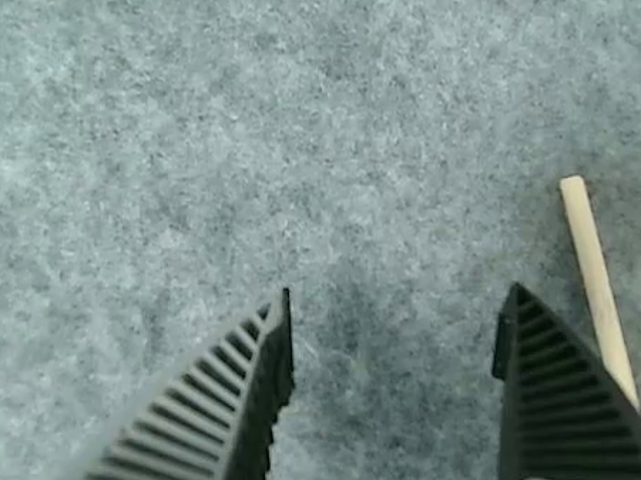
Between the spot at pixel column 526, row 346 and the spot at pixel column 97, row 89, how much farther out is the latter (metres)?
0.050m

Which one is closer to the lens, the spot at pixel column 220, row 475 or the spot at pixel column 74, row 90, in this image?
the spot at pixel column 220, row 475

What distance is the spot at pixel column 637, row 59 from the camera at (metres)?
0.165m

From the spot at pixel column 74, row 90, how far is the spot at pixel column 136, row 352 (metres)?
0.064m

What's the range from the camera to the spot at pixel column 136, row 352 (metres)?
0.153m

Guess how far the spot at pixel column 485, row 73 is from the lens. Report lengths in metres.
0.162m

